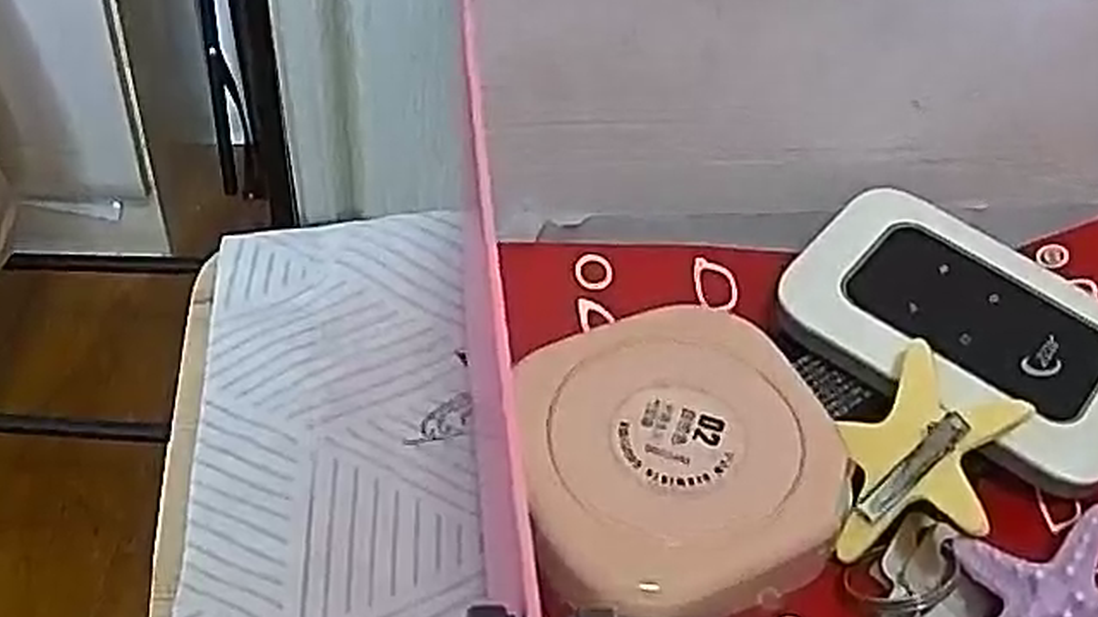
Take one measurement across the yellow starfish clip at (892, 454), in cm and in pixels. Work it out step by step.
True size ≈ 3.3 cm
Edge pixels: (840, 434), (971, 486)
Size in the image = √((971 - 840)² + (486 - 434)²) = 141 px
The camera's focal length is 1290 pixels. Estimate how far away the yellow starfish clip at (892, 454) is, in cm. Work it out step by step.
Distance = focal length · true size / size in the image = 1290 · 3.3 / 141 = 30.2 cm
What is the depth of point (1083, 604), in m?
0.255
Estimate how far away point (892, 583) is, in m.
0.272
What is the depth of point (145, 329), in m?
1.259
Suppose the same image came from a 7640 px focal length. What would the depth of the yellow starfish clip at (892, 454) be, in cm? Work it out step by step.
Distance = focal length · true size / size in the image = 7640 · 3.3 / 141 = 178.8 cm
